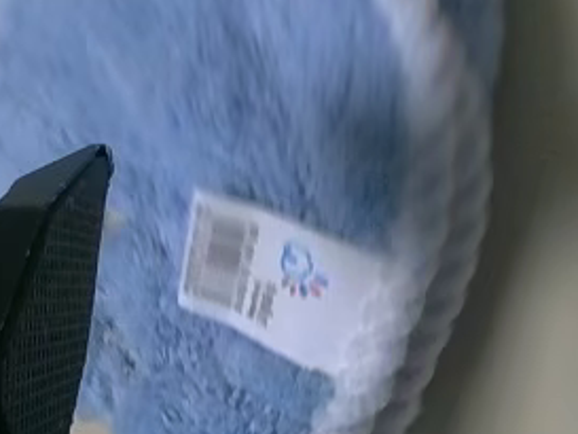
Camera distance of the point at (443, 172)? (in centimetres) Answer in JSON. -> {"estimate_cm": 14.7}
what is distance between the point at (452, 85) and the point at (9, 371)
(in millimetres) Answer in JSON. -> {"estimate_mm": 89}
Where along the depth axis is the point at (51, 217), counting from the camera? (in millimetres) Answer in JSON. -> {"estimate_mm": 103}
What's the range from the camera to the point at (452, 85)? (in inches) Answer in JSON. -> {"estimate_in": 5.7}
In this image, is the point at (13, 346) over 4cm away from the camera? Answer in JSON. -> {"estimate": true}
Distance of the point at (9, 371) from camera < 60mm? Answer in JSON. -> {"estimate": false}
